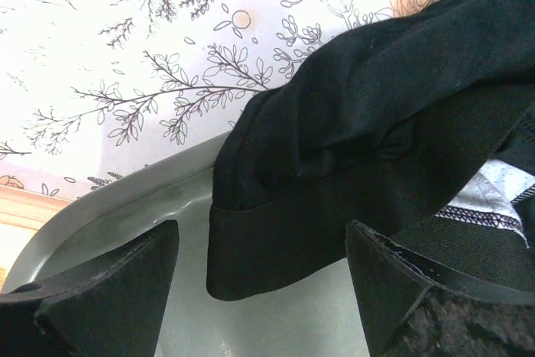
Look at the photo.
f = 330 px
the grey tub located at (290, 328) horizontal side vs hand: right
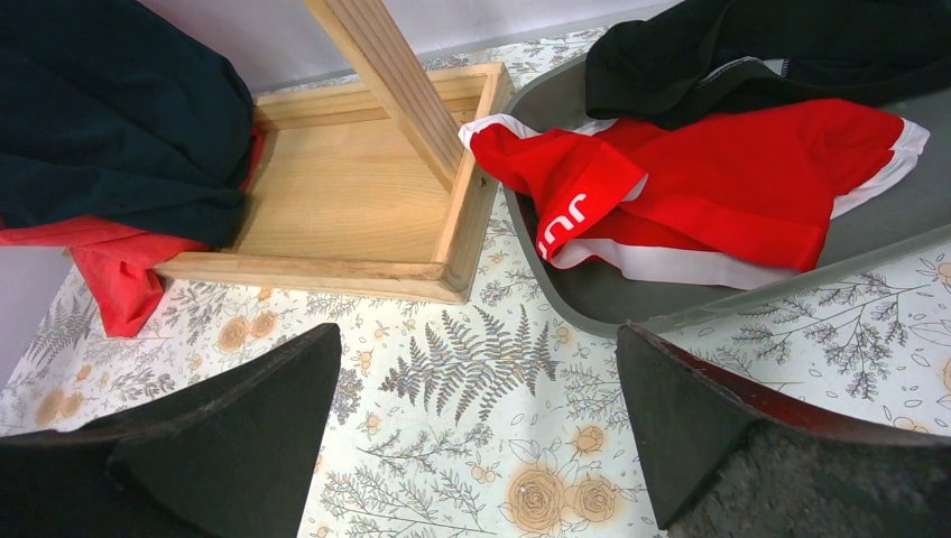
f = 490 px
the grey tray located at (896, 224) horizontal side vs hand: right
